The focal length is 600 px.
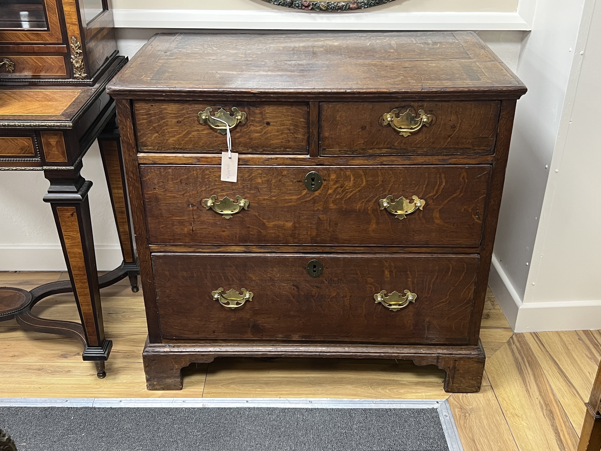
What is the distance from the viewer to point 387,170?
151cm

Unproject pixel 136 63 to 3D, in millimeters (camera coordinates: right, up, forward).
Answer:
(-433, 428, 1574)

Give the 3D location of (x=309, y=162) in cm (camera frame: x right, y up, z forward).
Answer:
(2, 16, 150)

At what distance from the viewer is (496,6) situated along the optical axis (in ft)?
6.33

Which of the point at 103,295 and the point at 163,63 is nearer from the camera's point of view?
the point at 163,63

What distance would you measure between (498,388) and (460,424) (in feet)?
0.68

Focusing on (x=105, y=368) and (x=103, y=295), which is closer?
(x=105, y=368)

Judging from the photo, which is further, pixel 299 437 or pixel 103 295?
pixel 103 295

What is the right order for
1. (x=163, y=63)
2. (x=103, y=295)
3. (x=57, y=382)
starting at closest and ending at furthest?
(x=163, y=63) → (x=57, y=382) → (x=103, y=295)

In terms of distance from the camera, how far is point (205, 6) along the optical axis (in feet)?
6.32

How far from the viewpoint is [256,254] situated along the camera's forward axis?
5.39ft

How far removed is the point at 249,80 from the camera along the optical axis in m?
1.46

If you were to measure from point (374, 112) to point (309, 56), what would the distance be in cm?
32

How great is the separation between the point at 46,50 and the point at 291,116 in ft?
2.49

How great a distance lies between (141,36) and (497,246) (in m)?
1.49

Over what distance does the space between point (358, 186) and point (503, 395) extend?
826mm

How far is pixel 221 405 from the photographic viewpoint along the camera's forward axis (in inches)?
70.2

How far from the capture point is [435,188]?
5.02 ft

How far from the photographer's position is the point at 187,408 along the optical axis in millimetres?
1771

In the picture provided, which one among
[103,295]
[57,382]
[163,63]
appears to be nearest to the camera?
[163,63]

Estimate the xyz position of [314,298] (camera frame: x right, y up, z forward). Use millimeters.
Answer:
(40, -209, 1705)

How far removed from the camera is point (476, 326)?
1.73 metres

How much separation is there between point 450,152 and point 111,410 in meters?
1.22
